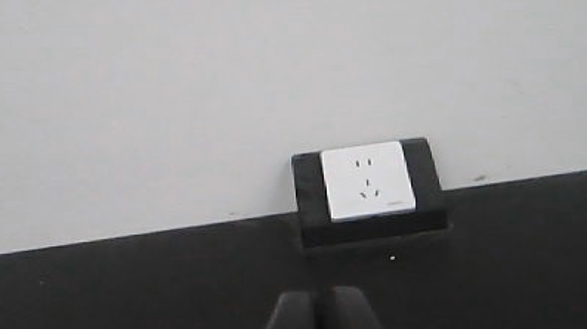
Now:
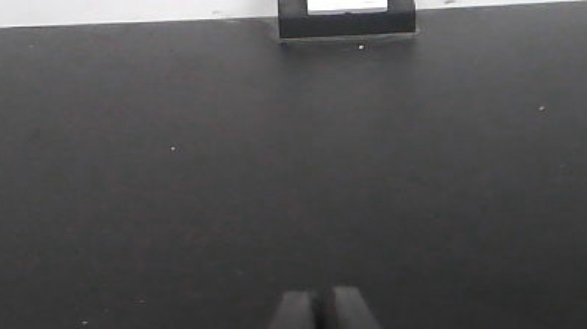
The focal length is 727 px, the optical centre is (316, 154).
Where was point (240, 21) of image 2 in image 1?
[259, 223]
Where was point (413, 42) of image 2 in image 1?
[446, 241]
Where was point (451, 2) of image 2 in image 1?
[482, 179]
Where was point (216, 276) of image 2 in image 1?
out of view
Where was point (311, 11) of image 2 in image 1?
[334, 218]
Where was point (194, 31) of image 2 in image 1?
[212, 244]
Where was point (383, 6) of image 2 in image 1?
[411, 206]
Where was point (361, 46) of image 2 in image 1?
[392, 256]
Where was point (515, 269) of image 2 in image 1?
out of view
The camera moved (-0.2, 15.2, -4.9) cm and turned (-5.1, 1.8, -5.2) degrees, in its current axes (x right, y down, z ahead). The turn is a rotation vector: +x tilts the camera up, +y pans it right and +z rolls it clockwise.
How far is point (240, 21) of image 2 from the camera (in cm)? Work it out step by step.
Match in image 1: (259, 223)
Lens distortion: small
With the camera's turn undone = (259, 223) rotated by (5.1, -1.8, 5.2) degrees = (233, 152)
Disparity in y = 152 - 21 = 131 px
Pixels from centre = 152 - 154 = -2 px
Depth = (focal length * move down - pixels from centre * move ahead) / disparity = (727 * 15.2 - (-2) * (-4.9)) / 131 = (11050.4 - 9.8) / 131 = 11040.6 / 131 = 84.3 cm
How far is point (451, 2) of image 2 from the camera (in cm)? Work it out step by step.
Match in image 1: (482, 179)
Lens distortion: small
With the camera's turn undone = (482, 179) rotated by (5.1, -1.8, 5.2) degrees = (458, 128)
Disparity in y = 128 - 2 = 126 px
Pixels from centre = 128 - 154 = -26 px
Depth = (focal length * move down - pixels from centre * move ahead) / disparity = (727 * 15.2 - (-26) * (-4.9)) / 126 = (11050.4 - 127.4) / 126 = 10923 / 126 = 86.7 cm
